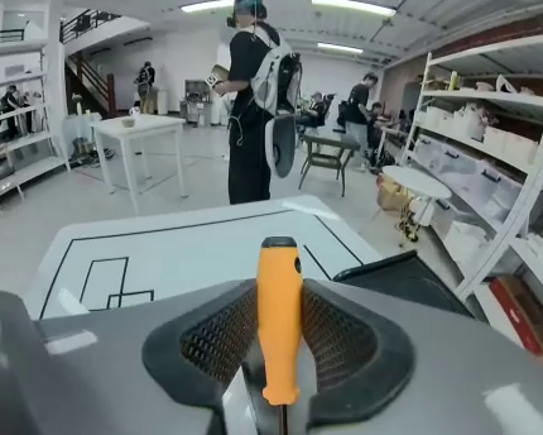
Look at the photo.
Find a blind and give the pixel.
not in the image
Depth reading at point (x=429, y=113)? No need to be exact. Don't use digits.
one hundred sixty-nine centimetres
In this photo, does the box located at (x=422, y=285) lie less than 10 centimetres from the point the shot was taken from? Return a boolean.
false
